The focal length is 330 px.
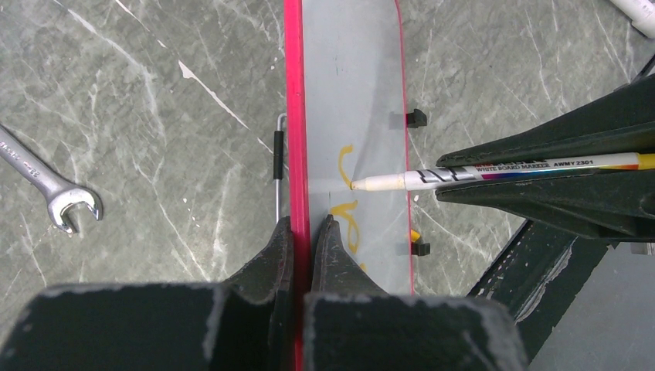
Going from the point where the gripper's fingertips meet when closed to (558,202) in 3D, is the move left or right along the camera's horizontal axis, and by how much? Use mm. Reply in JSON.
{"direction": "right", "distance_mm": 96}

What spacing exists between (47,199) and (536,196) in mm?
396

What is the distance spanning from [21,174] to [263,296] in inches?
14.58

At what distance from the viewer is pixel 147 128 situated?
0.341 meters

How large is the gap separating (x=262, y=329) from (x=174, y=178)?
1.091 ft

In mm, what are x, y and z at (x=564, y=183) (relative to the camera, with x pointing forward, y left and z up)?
(125, -90, 2)

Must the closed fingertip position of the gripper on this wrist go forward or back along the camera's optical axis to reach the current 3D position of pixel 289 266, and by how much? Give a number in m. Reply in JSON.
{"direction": "back", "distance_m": 0.059}

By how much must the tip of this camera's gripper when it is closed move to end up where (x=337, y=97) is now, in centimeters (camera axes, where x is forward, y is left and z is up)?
(1.4, -1.1, 6.2)

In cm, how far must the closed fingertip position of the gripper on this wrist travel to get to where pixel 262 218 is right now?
22.3

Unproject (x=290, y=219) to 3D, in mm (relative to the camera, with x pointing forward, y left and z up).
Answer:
(130, 14, -12)

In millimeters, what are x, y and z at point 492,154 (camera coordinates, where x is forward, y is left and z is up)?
(147, -73, 14)

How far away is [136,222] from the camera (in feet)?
1.099

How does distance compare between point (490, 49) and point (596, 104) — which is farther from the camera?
point (490, 49)

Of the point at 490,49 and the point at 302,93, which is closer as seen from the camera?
the point at 302,93

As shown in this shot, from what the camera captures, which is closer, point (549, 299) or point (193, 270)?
point (193, 270)

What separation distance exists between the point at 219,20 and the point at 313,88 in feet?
0.942

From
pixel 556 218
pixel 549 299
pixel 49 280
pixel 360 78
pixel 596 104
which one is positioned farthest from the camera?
pixel 549 299

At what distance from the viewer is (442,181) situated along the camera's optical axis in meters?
0.160

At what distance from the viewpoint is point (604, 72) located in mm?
479

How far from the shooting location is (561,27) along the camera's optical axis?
0.466 m

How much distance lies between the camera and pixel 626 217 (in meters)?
0.137

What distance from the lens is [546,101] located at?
0.455 meters

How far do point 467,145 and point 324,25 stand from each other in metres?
0.325

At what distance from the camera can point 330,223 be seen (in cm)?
13.0

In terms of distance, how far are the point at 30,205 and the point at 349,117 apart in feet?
1.086

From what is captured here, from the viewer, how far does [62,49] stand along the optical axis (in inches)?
12.90

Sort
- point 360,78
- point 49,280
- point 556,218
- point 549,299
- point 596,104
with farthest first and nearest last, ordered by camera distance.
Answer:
point 549,299
point 49,280
point 360,78
point 556,218
point 596,104
